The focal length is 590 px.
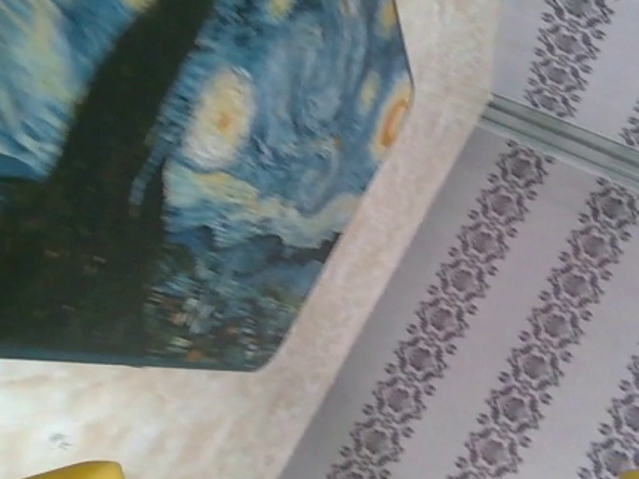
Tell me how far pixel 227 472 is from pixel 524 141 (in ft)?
1.91

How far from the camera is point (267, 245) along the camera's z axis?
0.594 feet

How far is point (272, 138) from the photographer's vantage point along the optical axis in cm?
15.5

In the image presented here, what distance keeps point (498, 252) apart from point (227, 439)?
46.2 cm

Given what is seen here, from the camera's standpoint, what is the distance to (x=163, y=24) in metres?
0.11

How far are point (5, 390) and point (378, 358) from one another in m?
0.57

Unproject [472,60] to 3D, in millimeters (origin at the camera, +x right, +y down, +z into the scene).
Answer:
(155, -181, 593)

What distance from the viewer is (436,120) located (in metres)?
0.57

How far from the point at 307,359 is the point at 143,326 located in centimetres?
41.9

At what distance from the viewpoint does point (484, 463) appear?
682mm

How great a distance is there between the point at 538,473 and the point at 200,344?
631mm

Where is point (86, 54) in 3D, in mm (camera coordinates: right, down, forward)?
(-36, -29, 95)

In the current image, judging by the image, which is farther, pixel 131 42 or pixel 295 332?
pixel 295 332

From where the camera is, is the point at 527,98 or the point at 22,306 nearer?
the point at 22,306

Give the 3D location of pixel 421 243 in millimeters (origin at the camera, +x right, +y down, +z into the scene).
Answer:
(140, 7, 787)

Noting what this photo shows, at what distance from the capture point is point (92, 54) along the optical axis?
0.10 meters

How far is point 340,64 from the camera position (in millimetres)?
170

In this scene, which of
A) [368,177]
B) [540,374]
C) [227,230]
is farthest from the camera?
[540,374]

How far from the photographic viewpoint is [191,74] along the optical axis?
118 mm

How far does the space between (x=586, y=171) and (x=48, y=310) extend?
789 millimetres

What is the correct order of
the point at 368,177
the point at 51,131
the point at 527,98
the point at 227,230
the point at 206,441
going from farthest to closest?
the point at 527,98 → the point at 206,441 → the point at 368,177 → the point at 227,230 → the point at 51,131

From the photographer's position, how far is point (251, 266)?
17.7 cm

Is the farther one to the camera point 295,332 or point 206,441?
point 295,332
